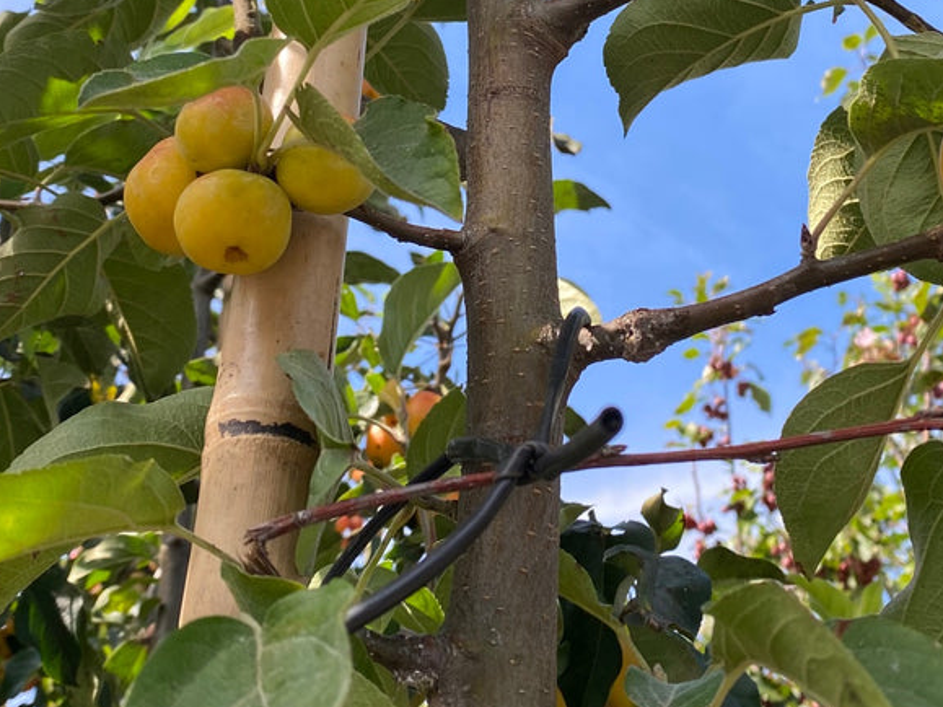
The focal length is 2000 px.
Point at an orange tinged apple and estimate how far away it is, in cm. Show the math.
Position in the image: (233, 222)
Endpoints: (175, 212), (289, 228)
Size in pixels = sqrt((289 - 175)^2 + (228 - 212)^2) = 115 px
Real size: about 3.2 cm
Depth = focal length * real size / size in pixels = 2000 * 3.2 / 115 = 55.7 cm
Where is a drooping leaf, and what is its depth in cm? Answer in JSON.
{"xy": [13, 518], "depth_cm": 44.4}
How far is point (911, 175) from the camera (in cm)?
64.4
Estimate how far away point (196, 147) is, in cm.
56.4
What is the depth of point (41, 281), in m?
0.75
